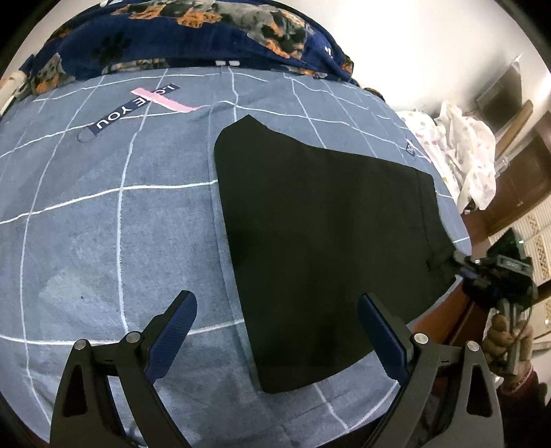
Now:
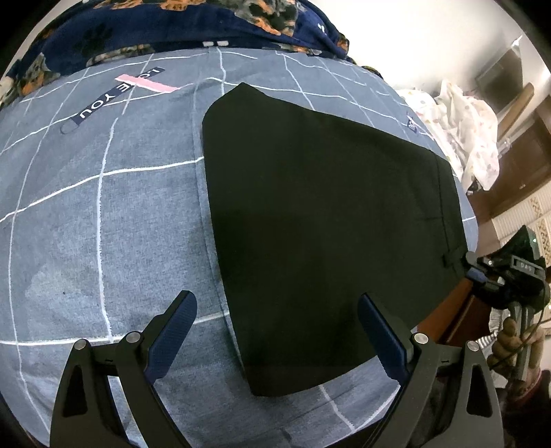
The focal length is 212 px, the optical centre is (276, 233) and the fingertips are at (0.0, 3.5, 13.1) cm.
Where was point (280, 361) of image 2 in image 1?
[285, 362]
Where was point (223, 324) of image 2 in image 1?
[234, 332]
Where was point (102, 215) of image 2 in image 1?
[122, 227]
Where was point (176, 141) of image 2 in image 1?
[192, 163]
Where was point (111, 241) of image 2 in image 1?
[131, 253]
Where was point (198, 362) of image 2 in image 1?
[211, 365]
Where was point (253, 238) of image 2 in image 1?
[263, 257]
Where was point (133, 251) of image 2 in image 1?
[153, 263]
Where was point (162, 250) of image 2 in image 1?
[180, 264]
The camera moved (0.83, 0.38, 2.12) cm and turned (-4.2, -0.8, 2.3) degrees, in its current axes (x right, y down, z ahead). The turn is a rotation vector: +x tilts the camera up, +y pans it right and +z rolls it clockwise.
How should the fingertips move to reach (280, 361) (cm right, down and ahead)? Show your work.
Match in image 1: (285, 362)
Lens distortion: too large to triangulate
Depth by eye ~ 11.9 cm
Right of the camera ~ 0.3 cm
Down from the camera ~ 8.3 cm
From the fingertips = (right, down, depth) - fingertips = (0.3, 8.3, 11.9) - (0.0, 3.5, 13.1) = (0.3, 4.8, -1.2) cm
Would the fingertips close on that exact spot? no
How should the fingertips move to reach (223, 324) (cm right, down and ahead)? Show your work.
Match in image 1: (234, 332)
Lens distortion: small
With the camera's turn undone = (234, 332) rotated by (4.2, 0.8, -2.3) degrees = (242, 315)
Disparity in x = 242 - 223 = 19 px
Pixels from centre = 242 - 276 = -34 px
Depth = (focal length * move right - pixels from centre * move ahead) / disparity = (212 * 0.83 - (-34) * 2.12) / 19 = (175.96 - (-72.08)) / 19 = 248.04 / 19 = 13.1 cm
Right of the camera ~ -3.5 cm
Down from the camera ~ 6.2 cm
From the fingertips = (right, down, depth) - fingertips = (-3.5, 6.2, 13.1) - (0.0, 3.5, 13.1) = (-3.5, 2.7, 0.0) cm
Would the fingertips close on that exact spot? no
